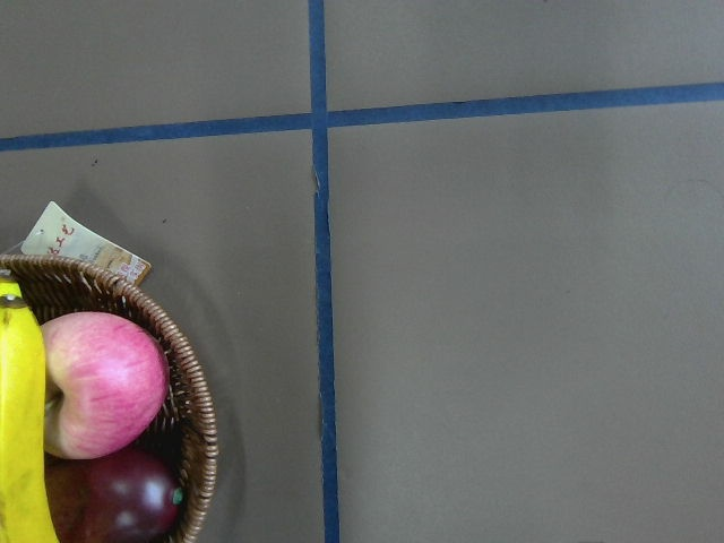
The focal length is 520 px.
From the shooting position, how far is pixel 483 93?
318 millimetres

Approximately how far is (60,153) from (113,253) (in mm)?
88

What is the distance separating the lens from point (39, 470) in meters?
0.264

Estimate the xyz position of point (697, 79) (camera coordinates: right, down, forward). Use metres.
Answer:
(0.192, -0.109, 0.300)

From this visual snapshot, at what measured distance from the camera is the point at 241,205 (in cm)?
34.5

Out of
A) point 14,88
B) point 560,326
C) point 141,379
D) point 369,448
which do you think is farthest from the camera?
point 14,88

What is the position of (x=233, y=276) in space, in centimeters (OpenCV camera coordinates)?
(-8.6, 0.5, 34.8)

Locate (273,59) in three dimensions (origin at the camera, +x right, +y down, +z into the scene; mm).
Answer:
(-58, -136, 338)

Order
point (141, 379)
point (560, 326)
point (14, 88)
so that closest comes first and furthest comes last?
point (141, 379), point (560, 326), point (14, 88)

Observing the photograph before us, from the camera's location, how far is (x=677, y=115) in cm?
30.2

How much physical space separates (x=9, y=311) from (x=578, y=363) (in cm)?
31.6

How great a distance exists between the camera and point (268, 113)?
34.0 cm

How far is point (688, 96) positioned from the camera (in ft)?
0.988

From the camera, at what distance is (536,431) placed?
0.323 meters

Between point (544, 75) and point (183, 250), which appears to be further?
point (183, 250)

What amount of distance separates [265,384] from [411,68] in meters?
0.223

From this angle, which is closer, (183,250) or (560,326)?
(560,326)

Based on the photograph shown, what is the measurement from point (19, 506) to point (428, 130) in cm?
29.8

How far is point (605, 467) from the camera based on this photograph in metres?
0.317

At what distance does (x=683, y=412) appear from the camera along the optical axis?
30.9 centimetres

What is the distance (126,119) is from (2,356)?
0.584 ft

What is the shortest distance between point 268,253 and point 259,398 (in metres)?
0.097

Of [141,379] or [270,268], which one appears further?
[270,268]
